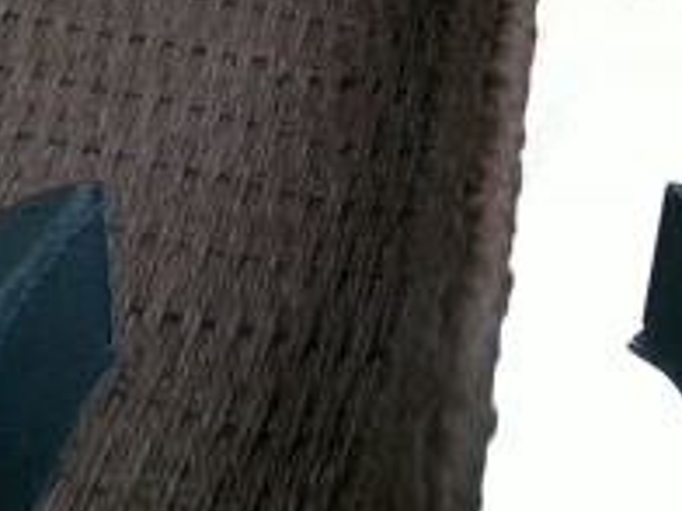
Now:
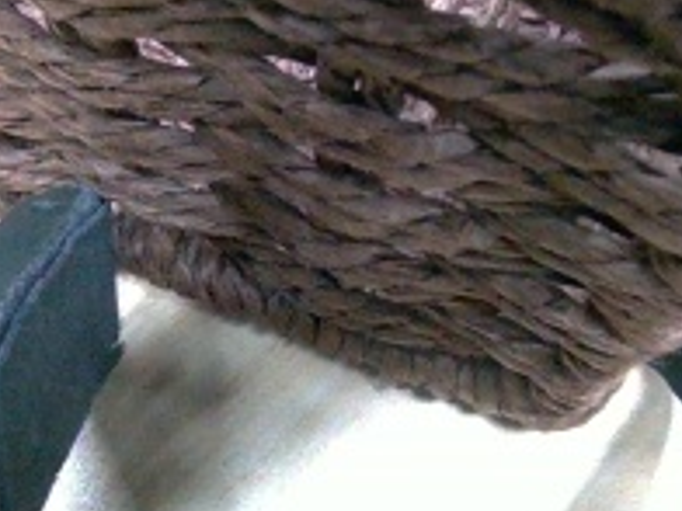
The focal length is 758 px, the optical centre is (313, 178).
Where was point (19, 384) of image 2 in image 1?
on the gripper
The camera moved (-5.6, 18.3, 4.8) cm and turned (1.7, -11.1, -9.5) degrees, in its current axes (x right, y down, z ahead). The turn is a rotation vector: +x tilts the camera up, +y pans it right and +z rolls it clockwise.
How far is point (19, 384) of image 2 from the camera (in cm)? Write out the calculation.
Same point in image 1: it moves with the camera, so can't triangulate
Depth ≈ 6.4 cm
